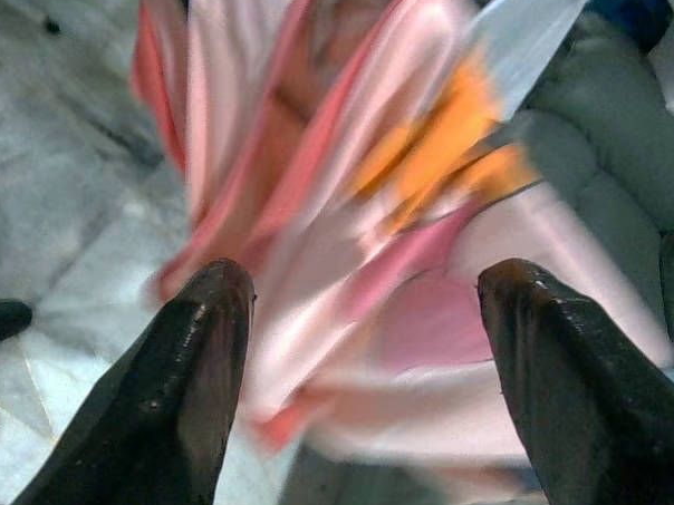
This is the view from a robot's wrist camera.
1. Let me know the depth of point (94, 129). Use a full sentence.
Point (94, 129) appears at a camera distance of 92.1 cm.
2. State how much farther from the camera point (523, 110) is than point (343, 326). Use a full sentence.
The camera's distance to point (523, 110) is greater than its distance to point (343, 326) by 77.3 cm.
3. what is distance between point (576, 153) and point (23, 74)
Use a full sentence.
Point (23, 74) lies at a distance from point (576, 153) of about 113.6 cm.
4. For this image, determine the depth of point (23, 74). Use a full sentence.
The depth of point (23, 74) is 89.8 cm.
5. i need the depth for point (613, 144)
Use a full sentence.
The camera sees point (613, 144) at a depth of 94.8 cm.
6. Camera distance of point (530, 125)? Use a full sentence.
From where the picture was taken, point (530, 125) is about 93.7 cm away.
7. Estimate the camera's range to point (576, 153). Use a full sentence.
Point (576, 153) has a depth from the camera of 92.1 cm.
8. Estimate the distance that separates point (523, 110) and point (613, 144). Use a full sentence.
Point (523, 110) and point (613, 144) are 20.1 cm apart.
